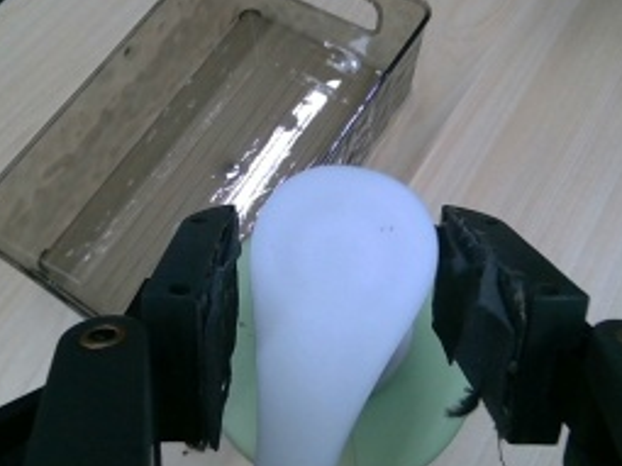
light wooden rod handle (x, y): not visible
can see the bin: yes
